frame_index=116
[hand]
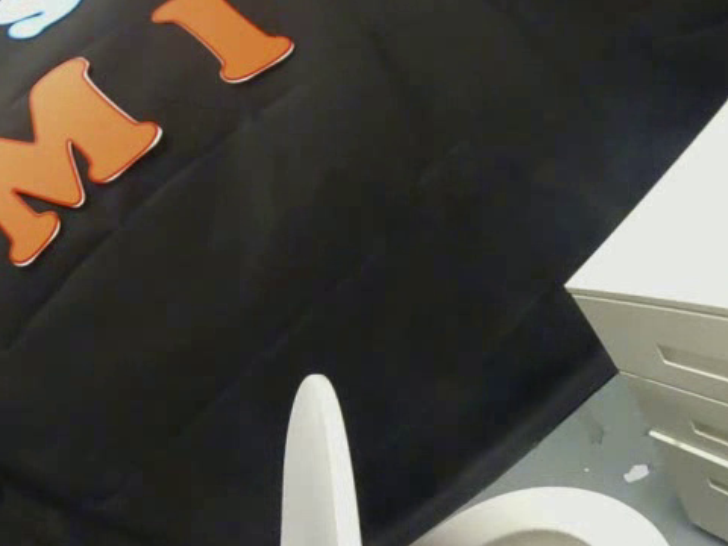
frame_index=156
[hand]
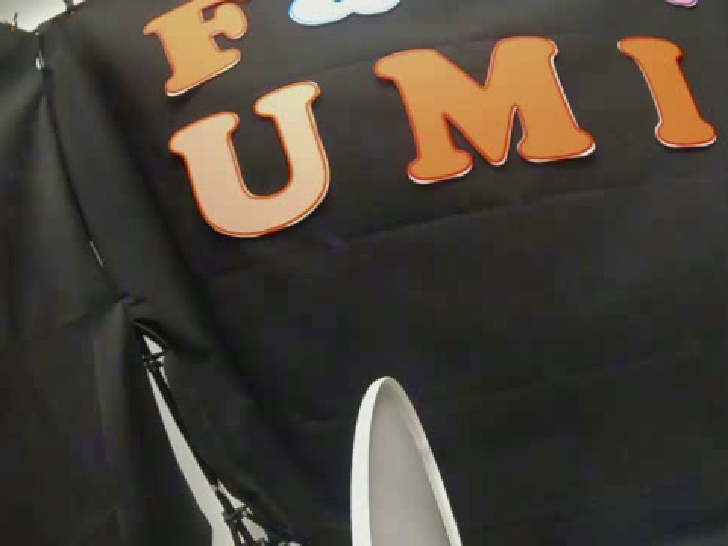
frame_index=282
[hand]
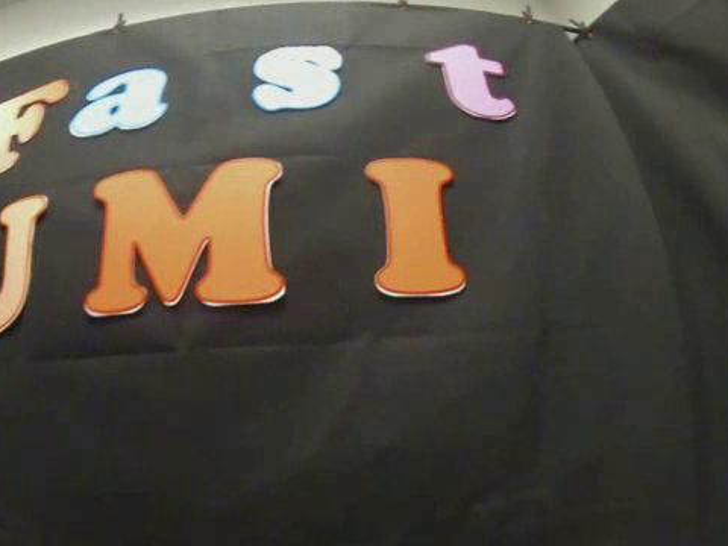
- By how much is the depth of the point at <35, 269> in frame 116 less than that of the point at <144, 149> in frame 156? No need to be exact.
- 12 inches
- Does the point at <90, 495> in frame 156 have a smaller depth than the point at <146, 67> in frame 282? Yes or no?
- yes
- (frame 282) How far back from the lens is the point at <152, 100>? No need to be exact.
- 43 inches
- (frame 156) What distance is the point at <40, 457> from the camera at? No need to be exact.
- 29 inches
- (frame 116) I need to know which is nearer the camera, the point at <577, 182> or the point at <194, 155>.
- the point at <194, 155>
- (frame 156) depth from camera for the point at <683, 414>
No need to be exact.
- 39 inches
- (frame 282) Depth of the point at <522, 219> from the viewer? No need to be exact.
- 41 inches
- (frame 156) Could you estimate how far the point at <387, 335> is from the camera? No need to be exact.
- 43 inches
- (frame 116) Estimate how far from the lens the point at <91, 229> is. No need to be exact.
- 35 inches
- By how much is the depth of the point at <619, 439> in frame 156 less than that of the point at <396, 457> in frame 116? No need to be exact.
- 7 inches
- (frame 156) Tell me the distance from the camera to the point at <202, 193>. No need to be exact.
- 44 inches
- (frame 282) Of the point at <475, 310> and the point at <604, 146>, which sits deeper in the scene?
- the point at <604, 146>
